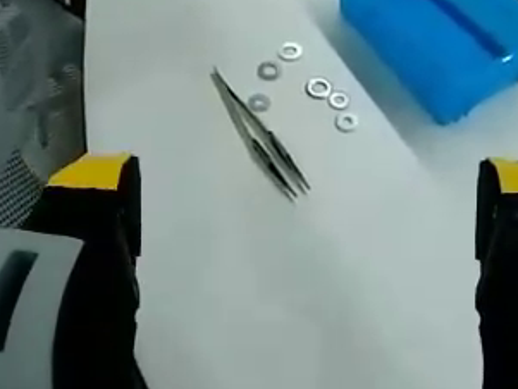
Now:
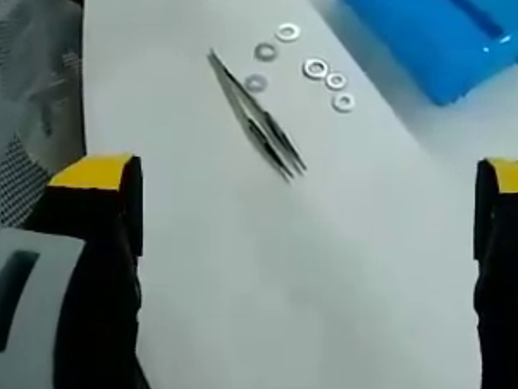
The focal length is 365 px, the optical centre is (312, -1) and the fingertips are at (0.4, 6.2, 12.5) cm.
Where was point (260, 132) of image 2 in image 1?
[263, 151]
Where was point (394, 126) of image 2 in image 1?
[397, 145]
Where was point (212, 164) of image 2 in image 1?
[215, 182]
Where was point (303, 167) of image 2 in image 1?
[307, 187]
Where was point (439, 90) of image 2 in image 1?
[442, 109]
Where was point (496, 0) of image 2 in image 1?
[499, 20]
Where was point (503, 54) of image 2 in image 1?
[505, 73]
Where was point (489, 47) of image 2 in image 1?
[491, 66]
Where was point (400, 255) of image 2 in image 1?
[401, 271]
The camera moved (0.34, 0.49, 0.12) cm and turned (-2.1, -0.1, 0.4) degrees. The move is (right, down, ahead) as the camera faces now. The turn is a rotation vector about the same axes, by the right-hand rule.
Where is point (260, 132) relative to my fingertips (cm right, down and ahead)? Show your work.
Same point in image 1: (263, 151)
Lens distortion: too large to triangulate
Depth by eye ≈ 22.3 cm
Right of the camera ≈ -3.4 cm
Down from the camera ≈ 8.6 cm
From the fingertips = (right, down, depth) − fingertips = (-3.4, 8.6, 22.3) − (0.4, 6.2, 12.5) = (-3.8, 2.4, 9.8) cm
Between the fingers? no
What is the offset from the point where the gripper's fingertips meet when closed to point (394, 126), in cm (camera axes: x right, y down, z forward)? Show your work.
Same point in image 1: (397, 145)
Lens distortion: too large to triangulate
Depth by eye ≈ 22.7 cm
Right of the camera ≈ 5.5 cm
Down from the camera ≈ 8.4 cm
From the fingertips = (right, down, depth) − fingertips = (5.5, 8.4, 22.7) − (0.4, 6.2, 12.5) = (5.1, 2.2, 10.2) cm
Between the fingers? no
